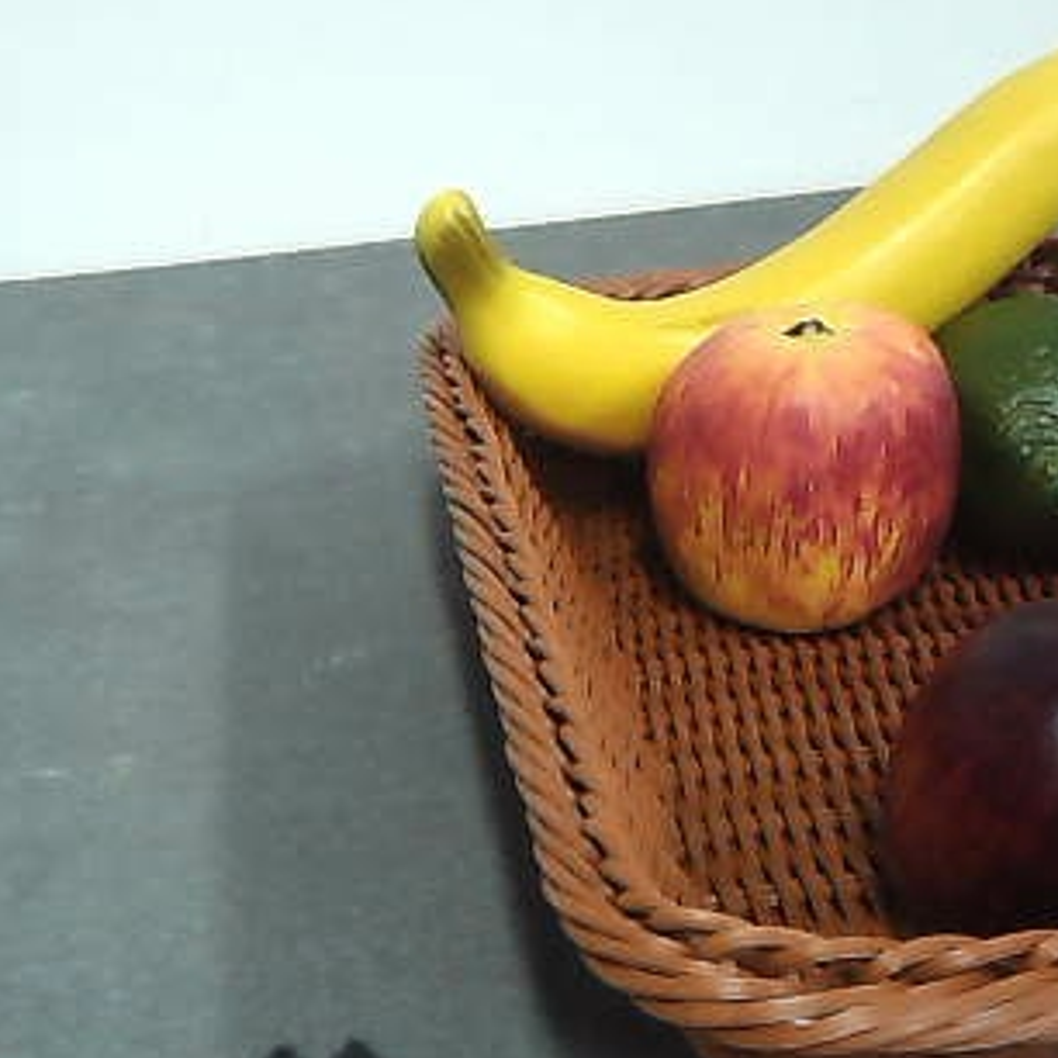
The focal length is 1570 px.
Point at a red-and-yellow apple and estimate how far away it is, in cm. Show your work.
Position in the image: (800, 468)
Opposite edges: (802, 309), (802, 630)
Span in the image = 630 − 309 = 321 px
Actual span ≈ 7.2 cm
Depth = focal length × actual span / span in the image = 1570 × 7.2 / 321 = 35.2 cm
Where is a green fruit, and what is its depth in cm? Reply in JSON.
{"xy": [1052, 399], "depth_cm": 35.9}
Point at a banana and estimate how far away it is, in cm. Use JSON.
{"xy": [579, 364], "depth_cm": 38.7}
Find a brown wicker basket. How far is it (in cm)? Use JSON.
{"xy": [700, 755], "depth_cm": 33.6}
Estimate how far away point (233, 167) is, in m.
0.68
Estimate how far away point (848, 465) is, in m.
0.34
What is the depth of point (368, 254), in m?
0.69
